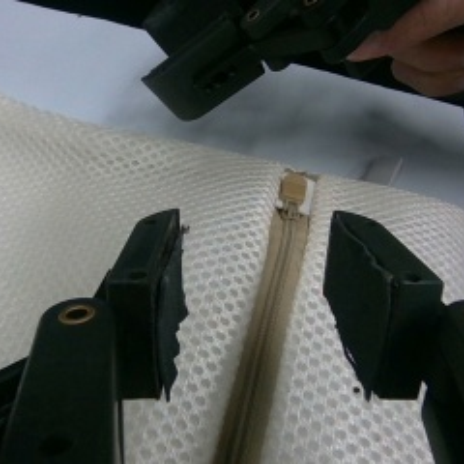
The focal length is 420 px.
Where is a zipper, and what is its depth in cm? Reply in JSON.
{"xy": [242, 422], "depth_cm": 13.0}
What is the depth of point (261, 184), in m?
0.18
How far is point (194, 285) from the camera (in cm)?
14.8
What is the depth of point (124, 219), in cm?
16.7
